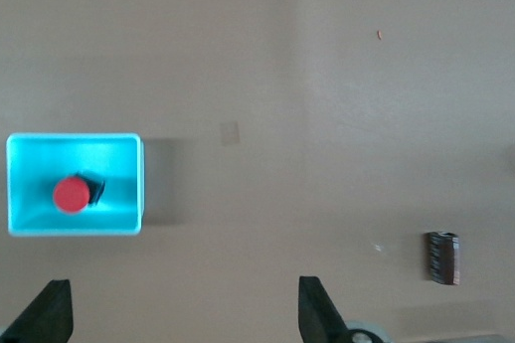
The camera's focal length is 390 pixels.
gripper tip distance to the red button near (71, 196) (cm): 27.9
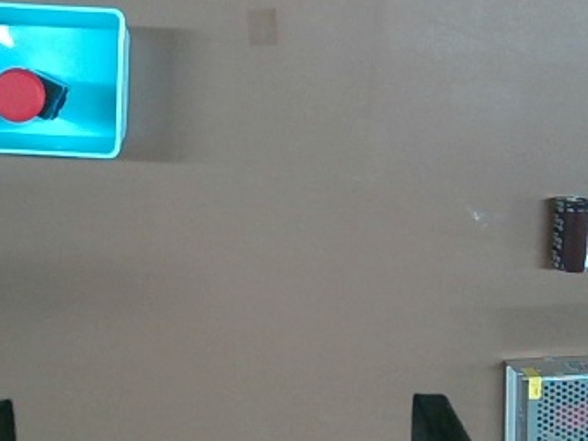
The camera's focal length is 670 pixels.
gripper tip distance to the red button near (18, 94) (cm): 36.6
